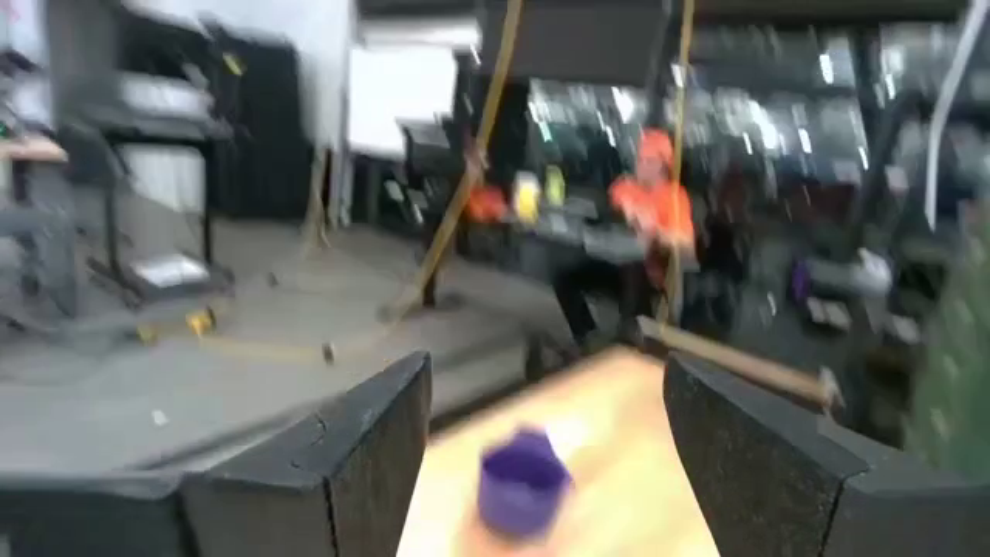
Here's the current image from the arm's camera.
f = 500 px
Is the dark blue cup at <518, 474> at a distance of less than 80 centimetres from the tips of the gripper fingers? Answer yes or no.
yes
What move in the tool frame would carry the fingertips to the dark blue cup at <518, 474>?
0.6 centimetres to the right, 25.2 centimetres down, 26.0 centimetres forward
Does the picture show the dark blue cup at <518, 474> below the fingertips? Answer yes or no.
yes
